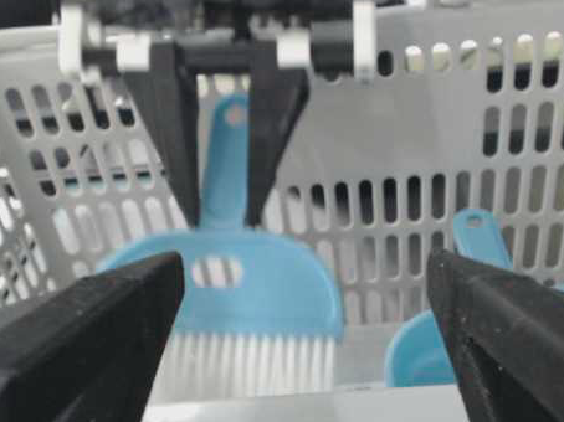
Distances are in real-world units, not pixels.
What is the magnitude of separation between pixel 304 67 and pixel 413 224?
0.156 metres

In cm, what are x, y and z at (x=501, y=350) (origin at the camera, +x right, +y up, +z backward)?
(3.2, -2.1, -11.8)

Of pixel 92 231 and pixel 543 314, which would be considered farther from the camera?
pixel 92 231

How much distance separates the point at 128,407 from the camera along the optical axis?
13.2 centimetres

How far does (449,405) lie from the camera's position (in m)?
0.205

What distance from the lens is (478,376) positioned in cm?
13.2

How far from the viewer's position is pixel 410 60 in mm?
375

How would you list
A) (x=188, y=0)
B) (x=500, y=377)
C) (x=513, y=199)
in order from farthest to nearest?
(x=513, y=199)
(x=188, y=0)
(x=500, y=377)

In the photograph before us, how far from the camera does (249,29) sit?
307 mm

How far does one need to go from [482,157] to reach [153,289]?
28.8cm

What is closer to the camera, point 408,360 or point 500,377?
point 500,377

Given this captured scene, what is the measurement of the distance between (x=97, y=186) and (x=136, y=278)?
31.3cm

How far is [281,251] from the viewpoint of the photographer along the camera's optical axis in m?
0.311

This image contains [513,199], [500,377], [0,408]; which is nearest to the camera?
[0,408]

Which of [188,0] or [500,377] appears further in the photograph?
[188,0]

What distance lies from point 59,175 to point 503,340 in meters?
0.347

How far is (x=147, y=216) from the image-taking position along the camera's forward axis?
432 millimetres

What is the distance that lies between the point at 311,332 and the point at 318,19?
0.118 meters

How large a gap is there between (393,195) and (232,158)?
156 mm

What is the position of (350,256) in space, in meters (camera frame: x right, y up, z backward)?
(0.038, -0.025, -0.445)

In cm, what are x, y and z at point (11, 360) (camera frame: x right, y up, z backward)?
(-3.0, -1.7, -9.0)

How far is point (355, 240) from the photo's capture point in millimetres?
430

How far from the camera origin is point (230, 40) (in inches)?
11.97
